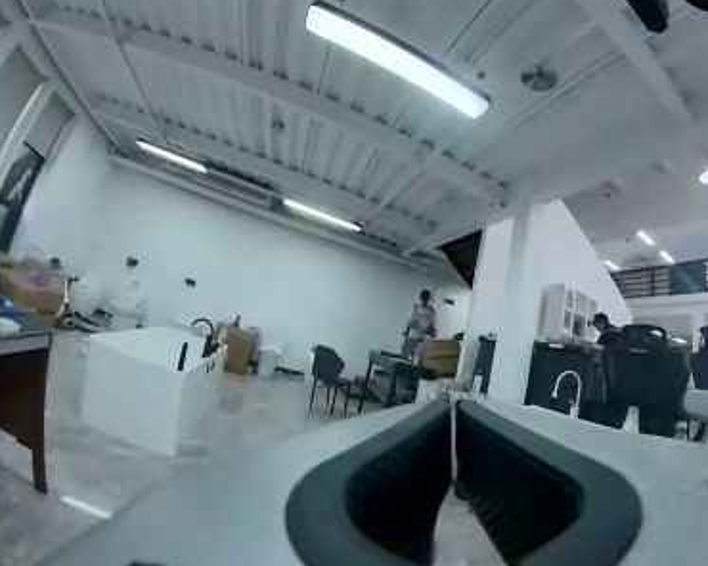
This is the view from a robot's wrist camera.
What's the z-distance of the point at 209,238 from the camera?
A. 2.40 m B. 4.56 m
B.
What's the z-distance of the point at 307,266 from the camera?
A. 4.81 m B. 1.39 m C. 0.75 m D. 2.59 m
A.
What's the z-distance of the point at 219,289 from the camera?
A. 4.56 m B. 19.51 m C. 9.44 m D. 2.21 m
A.
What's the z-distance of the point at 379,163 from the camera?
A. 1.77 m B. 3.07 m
B.
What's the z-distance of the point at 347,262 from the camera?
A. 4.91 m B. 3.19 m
A.
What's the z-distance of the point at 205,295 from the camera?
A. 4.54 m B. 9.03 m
A.
